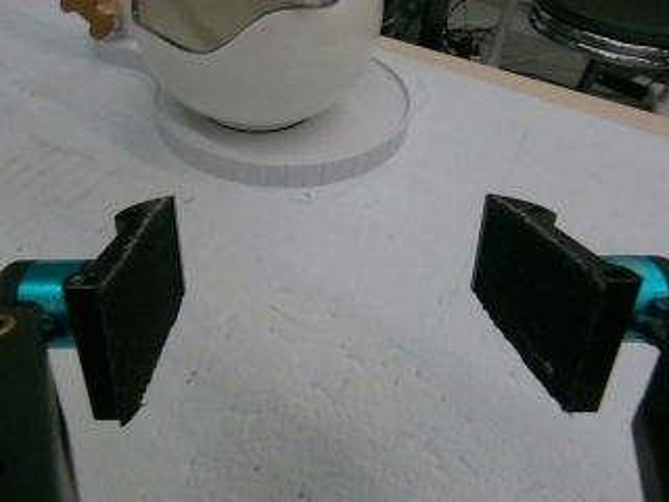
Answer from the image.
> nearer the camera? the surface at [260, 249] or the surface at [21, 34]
the surface at [260, 249]
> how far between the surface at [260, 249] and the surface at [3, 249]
about 4.8 in
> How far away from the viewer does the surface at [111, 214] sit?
about 8.8 in
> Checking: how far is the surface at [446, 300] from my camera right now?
about 8.3 in
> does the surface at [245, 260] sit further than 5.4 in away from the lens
yep
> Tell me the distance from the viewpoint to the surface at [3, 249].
about 7.9 in
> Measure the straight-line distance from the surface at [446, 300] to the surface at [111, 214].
about 6.7 in
